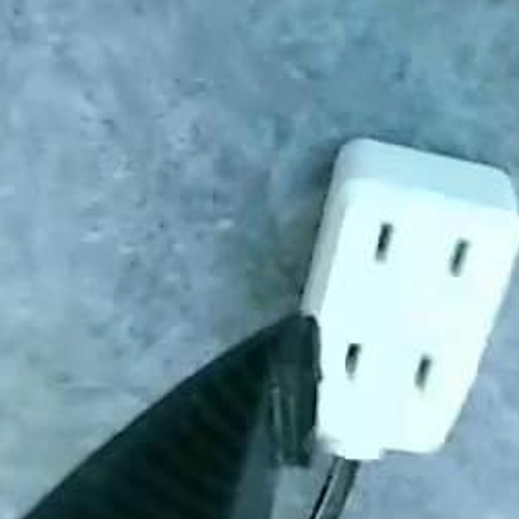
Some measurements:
how far away is the white plug near (422, 230) from the camera in this shot
Reply in plain English.
=> I'd estimate 141 millimetres.
Longest side of the white plug near (422, 230) — how long? Reply in plain English.
=> Around 52 millimetres, longest side.
Check whether the width of the white plug near (422, 230) is under 50 millimetres. Reply YES or NO.
=> YES
